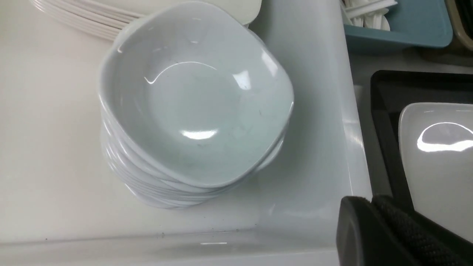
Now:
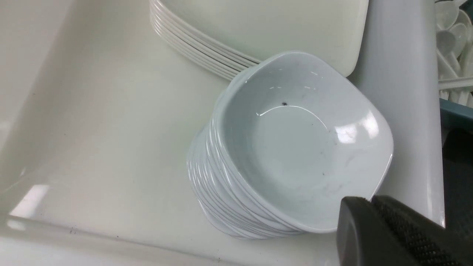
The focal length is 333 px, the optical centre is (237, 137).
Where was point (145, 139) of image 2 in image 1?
[54, 130]
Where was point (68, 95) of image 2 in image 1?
out of view
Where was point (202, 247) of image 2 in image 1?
[143, 226]
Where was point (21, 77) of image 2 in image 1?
out of view
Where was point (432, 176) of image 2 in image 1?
[345, 103]
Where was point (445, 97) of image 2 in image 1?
[360, 24]
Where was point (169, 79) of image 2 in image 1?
[66, 60]
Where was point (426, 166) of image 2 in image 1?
[339, 95]
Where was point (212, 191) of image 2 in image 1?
[125, 170]
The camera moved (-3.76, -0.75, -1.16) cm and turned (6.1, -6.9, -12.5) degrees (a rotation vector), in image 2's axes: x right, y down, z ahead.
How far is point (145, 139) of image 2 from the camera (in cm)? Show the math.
Match in image 1: (54, 130)
Lens distortion: small
With the camera's turn undone = (54, 130) rotated by (-6.1, 6.9, 12.5) degrees = (105, 132)
Parallax in x = 105 - 145 = -40 px
Pixels from centre = 105 - 237 = -132 px
Depth = (focal length * move right - pixels from centre * move ahead) / parallax = (333 * (-3.76) - (-132) * (-1.16)) / (-40) = (-1252.08 - 153.12) / (-40) = -1405.2 / (-40) = 35.1 cm
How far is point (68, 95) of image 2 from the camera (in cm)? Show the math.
Match in image 1: out of view, so can't triangulate
Depth ~ 34.8 cm
